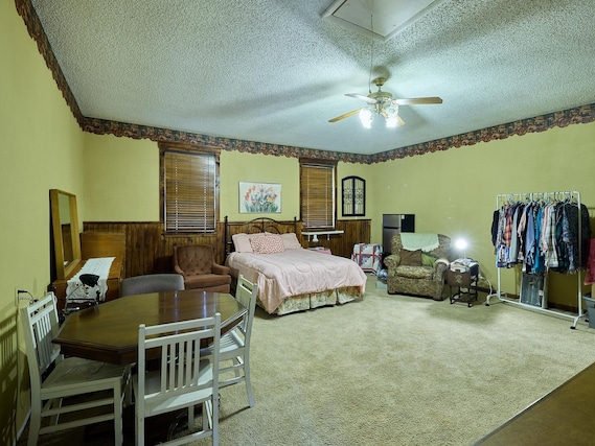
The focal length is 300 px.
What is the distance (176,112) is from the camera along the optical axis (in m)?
4.17

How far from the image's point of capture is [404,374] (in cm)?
259

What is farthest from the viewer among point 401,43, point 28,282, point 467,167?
point 467,167

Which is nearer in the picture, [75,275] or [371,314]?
[75,275]

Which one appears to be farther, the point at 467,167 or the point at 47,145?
the point at 467,167

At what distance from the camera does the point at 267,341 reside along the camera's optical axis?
332 centimetres

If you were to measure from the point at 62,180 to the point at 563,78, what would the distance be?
521 centimetres

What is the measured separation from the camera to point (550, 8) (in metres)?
2.05

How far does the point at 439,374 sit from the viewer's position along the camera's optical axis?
102 inches

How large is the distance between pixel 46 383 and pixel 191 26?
8.20ft

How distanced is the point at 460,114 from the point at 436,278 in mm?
2435

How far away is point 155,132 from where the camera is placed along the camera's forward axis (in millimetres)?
4995

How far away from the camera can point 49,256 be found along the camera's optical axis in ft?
8.64

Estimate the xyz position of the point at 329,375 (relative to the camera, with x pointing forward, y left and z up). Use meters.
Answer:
(2.60, -0.28, -1.30)

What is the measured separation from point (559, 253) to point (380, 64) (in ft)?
10.5

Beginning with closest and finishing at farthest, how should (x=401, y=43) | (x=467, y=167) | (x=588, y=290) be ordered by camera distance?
(x=401, y=43)
(x=588, y=290)
(x=467, y=167)

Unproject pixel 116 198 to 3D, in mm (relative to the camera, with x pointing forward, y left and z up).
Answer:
(4742, 2792, 372)

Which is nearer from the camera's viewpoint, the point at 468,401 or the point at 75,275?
the point at 468,401

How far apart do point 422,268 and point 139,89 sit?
4.71 meters

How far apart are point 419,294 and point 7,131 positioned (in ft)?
16.7

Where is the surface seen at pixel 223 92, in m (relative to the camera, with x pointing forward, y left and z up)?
(3.45, 0.84, 1.48)

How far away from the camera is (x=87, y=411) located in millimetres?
2161

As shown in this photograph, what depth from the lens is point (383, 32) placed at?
2.31 meters
